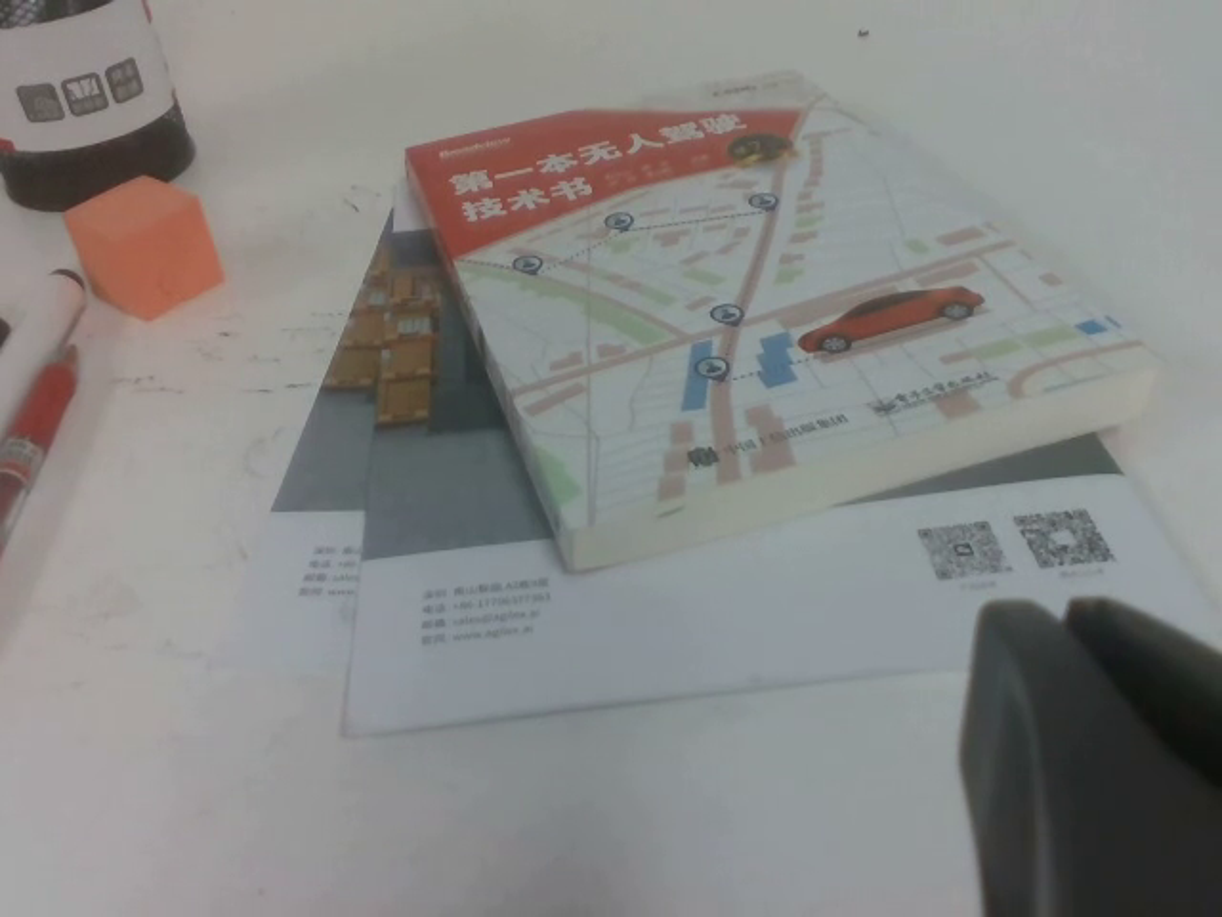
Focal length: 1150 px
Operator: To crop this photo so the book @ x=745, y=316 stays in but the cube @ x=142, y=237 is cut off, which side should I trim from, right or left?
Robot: Left
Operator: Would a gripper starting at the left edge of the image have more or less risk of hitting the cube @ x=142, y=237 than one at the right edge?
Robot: More
